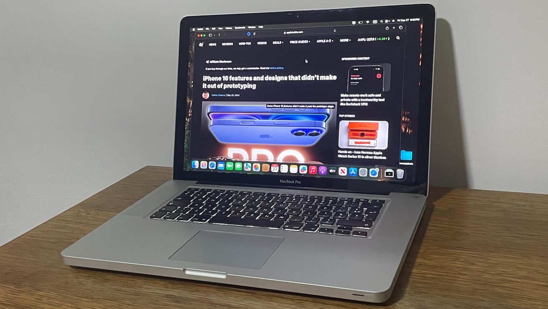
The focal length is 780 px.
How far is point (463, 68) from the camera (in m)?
1.076
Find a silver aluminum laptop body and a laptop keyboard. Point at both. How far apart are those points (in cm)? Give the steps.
Silver aluminum laptop body: at (272, 244), depth ≈ 85.1 cm
Laptop keyboard: at (273, 210), depth ≈ 94.0 cm
Offset across the image ≈ 3.0 cm
Depth offset = 94.0 - 85.1 = 8.9 cm
Total distance = sqrt(offset across the image^2 + depth offset^2) = sqrt(3.0^2 + 8.9^2) = 9.4 cm
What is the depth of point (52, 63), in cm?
128.8
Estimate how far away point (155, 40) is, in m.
1.222
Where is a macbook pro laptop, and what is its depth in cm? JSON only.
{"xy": [289, 155], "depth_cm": 104.4}
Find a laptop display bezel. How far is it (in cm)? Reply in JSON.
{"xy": [313, 180], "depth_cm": 103.0}
